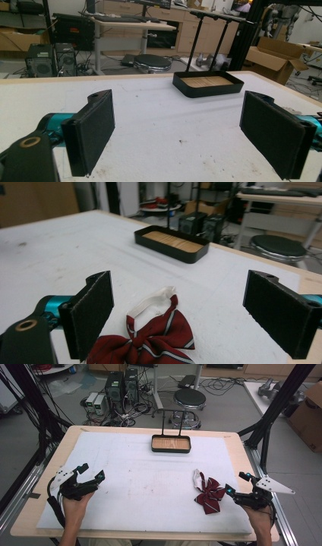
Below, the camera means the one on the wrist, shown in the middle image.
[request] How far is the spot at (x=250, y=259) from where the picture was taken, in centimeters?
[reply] 40.8 cm, roughly.
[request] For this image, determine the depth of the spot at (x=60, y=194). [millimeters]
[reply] Roughly 1723 mm.
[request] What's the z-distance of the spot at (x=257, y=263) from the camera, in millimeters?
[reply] 395 mm.
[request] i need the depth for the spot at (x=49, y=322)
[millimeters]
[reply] The depth is 65 mm.
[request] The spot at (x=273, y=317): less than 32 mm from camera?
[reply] nope
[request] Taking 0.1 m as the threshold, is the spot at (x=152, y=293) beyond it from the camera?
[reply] yep
